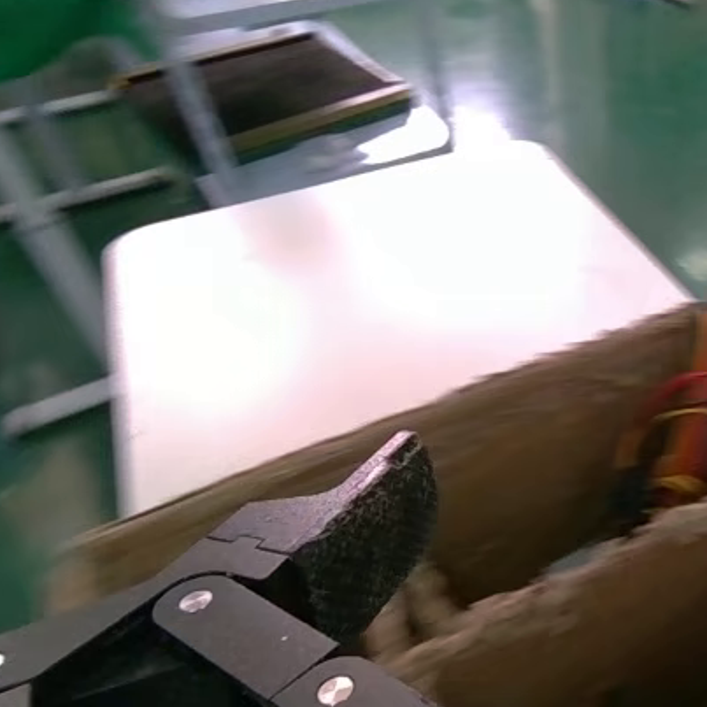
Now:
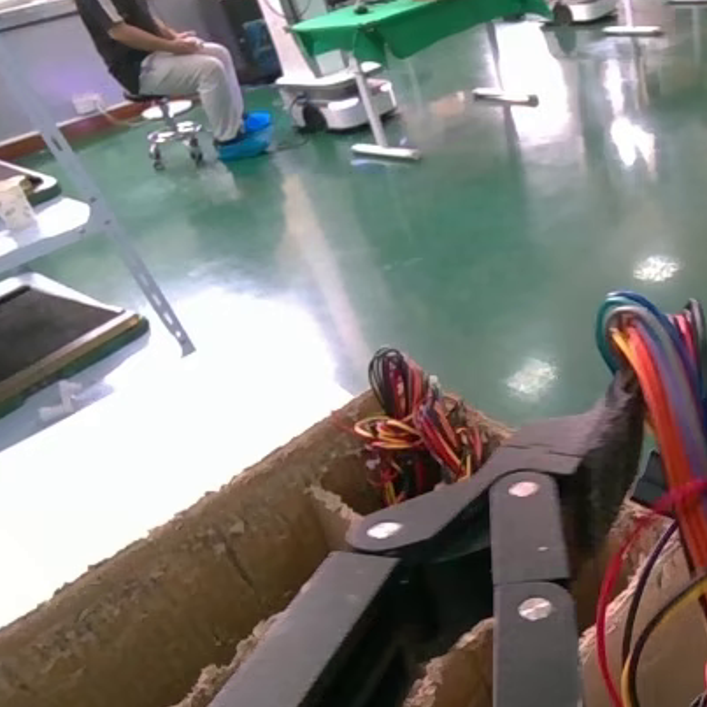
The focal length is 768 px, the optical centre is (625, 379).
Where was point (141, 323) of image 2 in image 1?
[406, 99]
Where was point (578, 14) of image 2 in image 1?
out of view
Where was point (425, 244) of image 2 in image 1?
[673, 97]
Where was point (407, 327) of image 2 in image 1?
[637, 178]
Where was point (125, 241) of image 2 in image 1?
[423, 12]
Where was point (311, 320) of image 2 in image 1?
[545, 141]
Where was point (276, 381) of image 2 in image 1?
[558, 202]
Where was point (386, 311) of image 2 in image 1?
[620, 155]
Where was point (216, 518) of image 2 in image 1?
[617, 362]
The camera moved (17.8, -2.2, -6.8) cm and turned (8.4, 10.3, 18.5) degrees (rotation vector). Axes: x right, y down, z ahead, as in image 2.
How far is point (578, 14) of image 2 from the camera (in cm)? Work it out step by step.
Match in image 1: out of view, so can't triangulate
Depth by eye ≈ 599.6 cm
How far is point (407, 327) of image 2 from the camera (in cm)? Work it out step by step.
Match in image 1: (637, 178)
Lens distortion: small
With the camera's turn undone = (637, 178) rotated by (-8.4, -10.3, -18.5) degrees = (455, 319)
Parallax in x = 455 - 407 = 48 px
Pixels from centre = 455 - 625 = -170 px
Depth = (focal length × move right - pixels from centre × move ahead) / parallax = (768 × 17.8 - (-170) × (-6.8)) / 48 = (13670.4 - 1156) / 48 = 12514.4 / 48 = 260.7 cm
